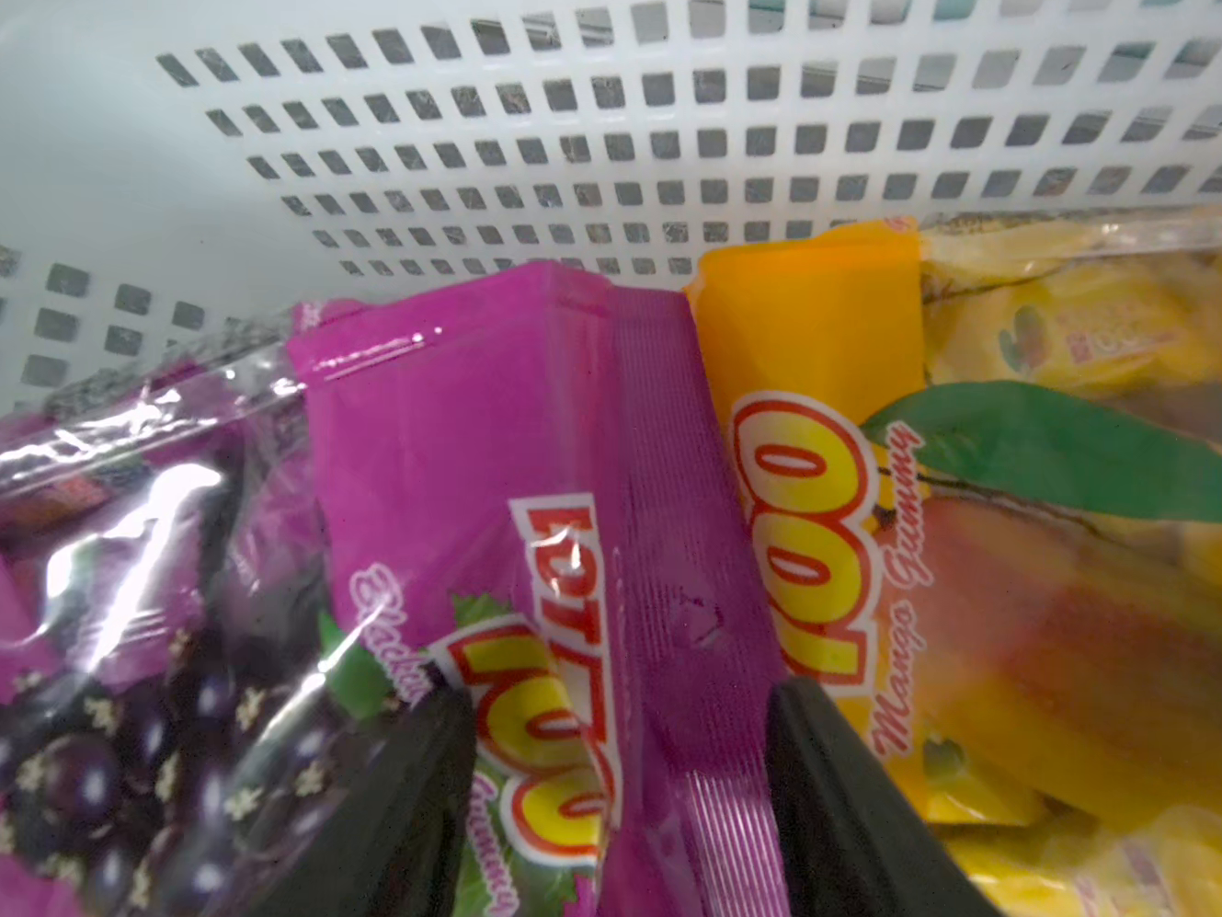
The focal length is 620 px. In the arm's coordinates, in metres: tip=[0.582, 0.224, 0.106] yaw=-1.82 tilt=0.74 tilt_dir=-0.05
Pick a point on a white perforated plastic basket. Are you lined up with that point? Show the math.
White perforated plastic basket: pixel (617, 68)
Spot straight below the gripper: (623, 737)
Gap right in the image ≈ -0.004 m
Gap up in the image ≈ 0.120 m
Image right, in the arm's axes = (cos(yaw), sin(yaw)) = (cos(-1.82), sin(-1.82)) = (-0.247, -0.969)
Image up, in the arm's axes = (-sin(yaw), cos(yaw)) = (0.969, -0.247)
Move = gap right × image right + gap up × image up = -0.004 × (-0.247, -0.969) + 0.120 × (0.969, -0.247) = (0.117, -0.026) m
New position = tip + move = (0.582, 0.224) + (0.117, -0.026) = (0.699, 0.198) m
Length of the move = √(0.117² + (-0.026)²) = 0.120 m
Lined up (within 0.02 m)? 0.120 ≥ 0.02, so no
